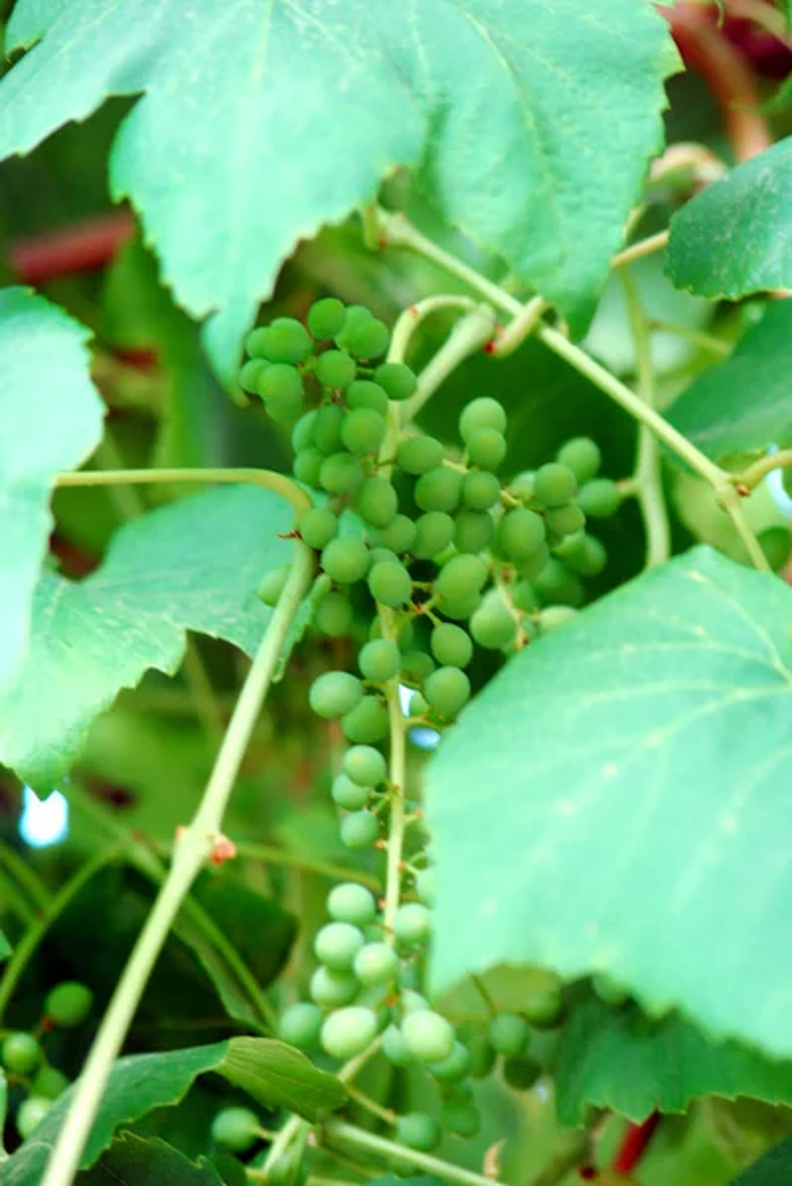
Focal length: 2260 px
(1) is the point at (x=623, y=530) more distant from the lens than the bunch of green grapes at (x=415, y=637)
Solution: Yep
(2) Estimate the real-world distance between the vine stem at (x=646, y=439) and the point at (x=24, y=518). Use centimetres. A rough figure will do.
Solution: About 18 centimetres.
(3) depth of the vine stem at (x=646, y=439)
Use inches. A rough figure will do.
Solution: Its depth is about 20 inches.
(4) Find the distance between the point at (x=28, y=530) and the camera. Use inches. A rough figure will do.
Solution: I'd say 14 inches.
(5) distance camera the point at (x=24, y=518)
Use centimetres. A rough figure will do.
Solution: Roughly 37 centimetres from the viewpoint.
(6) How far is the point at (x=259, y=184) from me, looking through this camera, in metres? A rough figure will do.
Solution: Around 0.37 metres.
